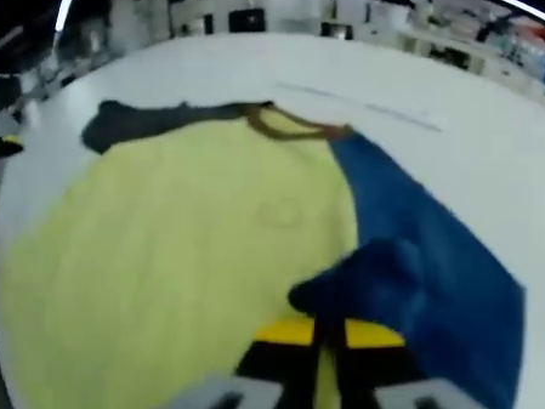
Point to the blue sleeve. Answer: <436, 273>
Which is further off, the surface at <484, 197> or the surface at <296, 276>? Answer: The surface at <484, 197> is more distant.
